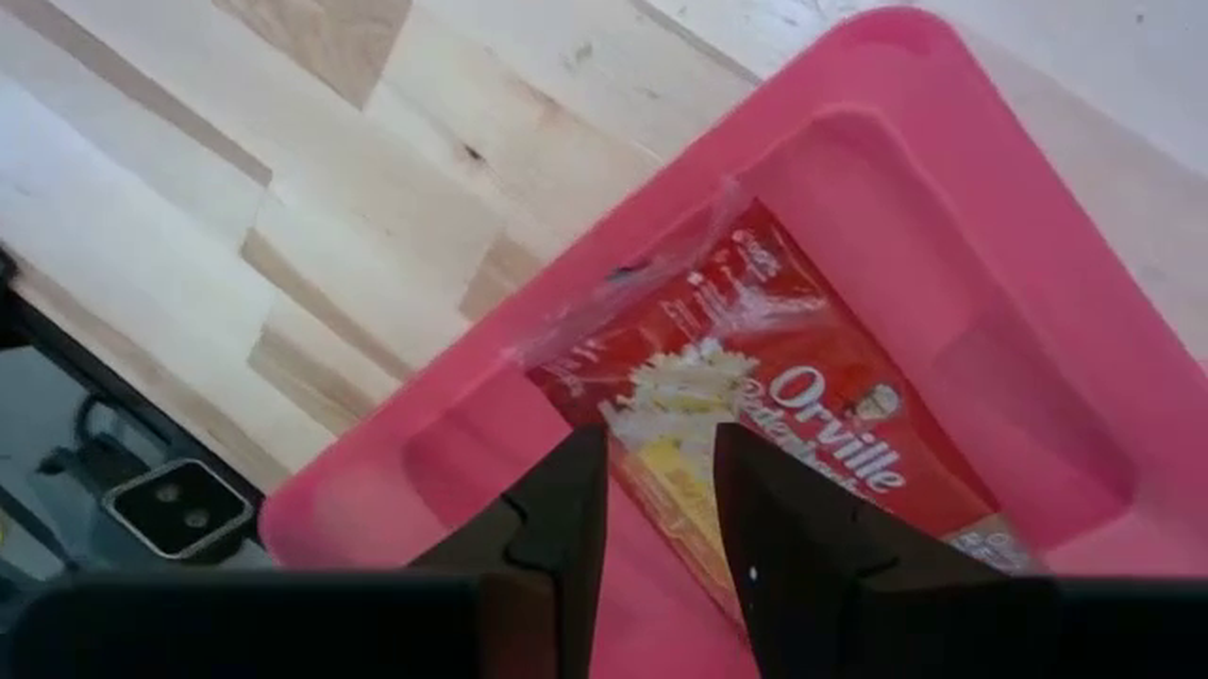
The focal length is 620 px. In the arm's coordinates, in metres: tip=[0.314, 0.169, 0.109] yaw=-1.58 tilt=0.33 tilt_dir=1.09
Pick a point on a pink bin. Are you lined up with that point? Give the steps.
Pink bin: at (878, 148)
Spot straight below the gripper: (725, 338)
Gap right in the picture ~ 0.044 m
Gap up in the picture ~ 0.062 m
Picture right, in the arm's axes = (cos(yaw), sin(yaw)) = (cos(-1.58), sin(-1.58)) = (-0.009, -1.000)
Picture up, in the arm's axes = (-sin(yaw), cos(yaw)) = (1.000, -0.009)
Move = gap right * picture right + gap up * picture up = 0.044 * (-0.009, -1.000) + 0.062 * (1.000, -0.009) = (0.062, -0.045) m
Target = tip + move = (0.314, 0.169) + (0.062, -0.045) = (0.376, 0.124) m
Length of the move = sqrt(0.062**2 + (-0.045)**2) = 0.077 m
Lined up (within 0.02 m)? 0.077 >= 0.02, so no
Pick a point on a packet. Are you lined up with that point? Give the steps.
Packet: at (737, 346)
Spot straight below the gripper: (725, 338)
Gap right in the picture ~ 0.004 m
Gap up in the picture ~ -0.002 m
Picture right, in the arm's axes = (cos(yaw), sin(yaw)) = (cos(-1.58), sin(-1.58)) = (-0.009, -1.000)
Picture up, in the arm's axes = (-sin(yaw), cos(yaw)) = (1.000, -0.009)
Move = gap right * picture right + gap up * picture up = 0.004 * (-0.009, -1.000) + (-0.002) * (1.000, -0.009) = (-0.002, -0.004) m
Target = tip + move = (0.314, 0.169) + (-0.002, -0.004) = (0.312, 0.165) m
Length of the move = sqrt((-0.002)**2 + (-0.004)**2) = 0.004 m
Lined up (within 0.02 m)? 0.004 < 0.02, so yes
